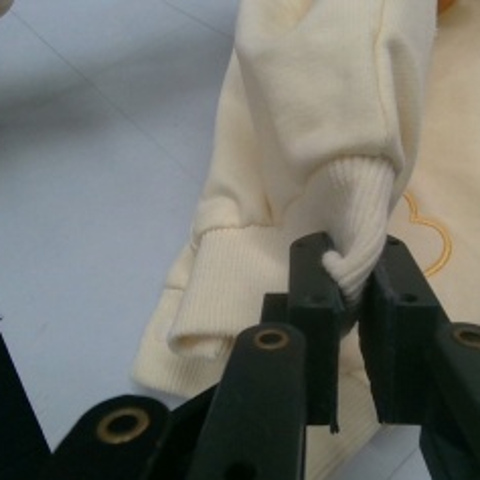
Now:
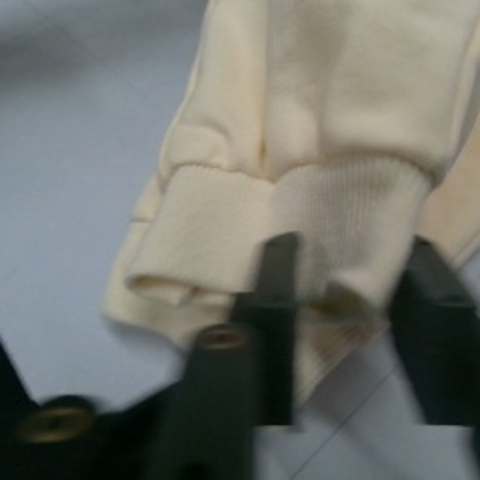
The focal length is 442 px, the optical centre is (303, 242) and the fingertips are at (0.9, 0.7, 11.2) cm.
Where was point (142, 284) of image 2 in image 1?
[184, 344]
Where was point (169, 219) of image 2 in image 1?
[200, 281]
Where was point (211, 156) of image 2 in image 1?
[227, 219]
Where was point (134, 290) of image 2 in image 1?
[176, 351]
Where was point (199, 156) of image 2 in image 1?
[218, 221]
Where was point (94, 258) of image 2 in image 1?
[123, 321]
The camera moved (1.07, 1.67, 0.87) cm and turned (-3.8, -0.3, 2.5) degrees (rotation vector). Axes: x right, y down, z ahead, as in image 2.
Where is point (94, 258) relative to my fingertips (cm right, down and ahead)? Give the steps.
In image 1: (123, 321)
Lens distortion: small
Without the rotation = (123, 321) rotated by (3.8, 0.3, -2.5) degrees = (130, 299)
Disparity in y = 299 − 258 = 41 px
Pixels from centre = 299 − 242 = 57 px
Depth = (focal length × move down − pixels from centre × move ahead) / disparity = (442 × 1.67 − 57 × 0.87) / 41 = (738.14 − 49.59) / 41 = 688.55 / 41 = 16.8 cm
Right of the camera = (x − centre x) × depth / focal length = (94 − 303) × 16.8 / 442 = -7.9 cm
Down from the camera = (y − centre y) × depth / focal length = (258 − 242) × 16.8 / 442 = 0.6 cm
Offset = (right, down, depth) − fingertips = (-7.9, 0.6, 16.8) − (0.9, 0.7, 11.2) = (-8.8, -0.1, 5.6) cm
Between the fingers? no
